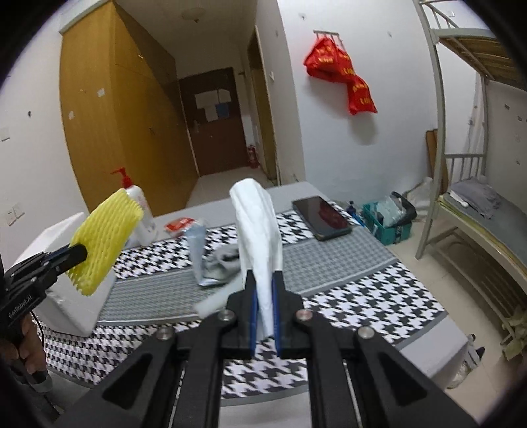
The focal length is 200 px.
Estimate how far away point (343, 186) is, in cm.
148.5
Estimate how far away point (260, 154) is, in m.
3.262
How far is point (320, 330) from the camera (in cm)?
6.4
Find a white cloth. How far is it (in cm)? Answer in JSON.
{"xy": [259, 232], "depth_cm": 12.0}
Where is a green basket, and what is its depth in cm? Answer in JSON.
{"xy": [396, 233], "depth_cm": 132.5}
